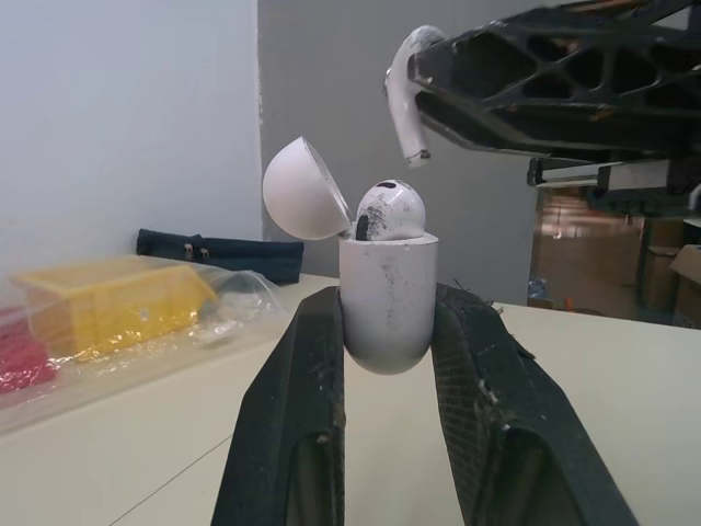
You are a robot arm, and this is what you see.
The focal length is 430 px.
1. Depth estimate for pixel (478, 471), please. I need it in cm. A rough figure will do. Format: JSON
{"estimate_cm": 6}
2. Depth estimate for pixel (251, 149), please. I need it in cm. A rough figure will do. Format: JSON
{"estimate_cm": 89}
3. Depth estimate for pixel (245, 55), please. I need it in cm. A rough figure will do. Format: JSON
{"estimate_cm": 86}
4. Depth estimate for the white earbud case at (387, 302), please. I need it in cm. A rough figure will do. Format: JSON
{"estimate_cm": 8}
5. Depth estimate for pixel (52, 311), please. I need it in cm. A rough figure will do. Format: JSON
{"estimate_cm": 43}
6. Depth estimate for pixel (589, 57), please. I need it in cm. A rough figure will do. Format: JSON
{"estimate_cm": 8}
